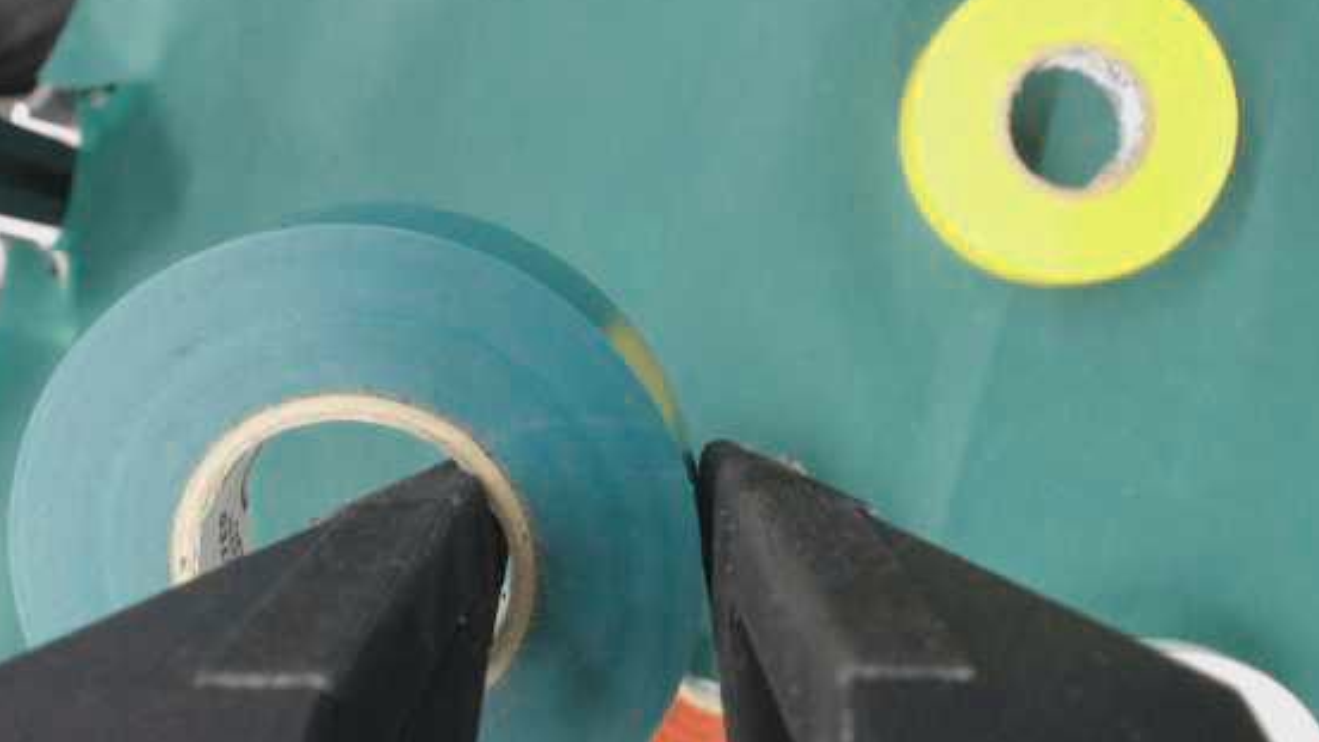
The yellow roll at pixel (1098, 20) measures 2.9 inches across.
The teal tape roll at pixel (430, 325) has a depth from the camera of 5.5 inches.
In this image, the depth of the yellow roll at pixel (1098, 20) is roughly 13.6 inches.
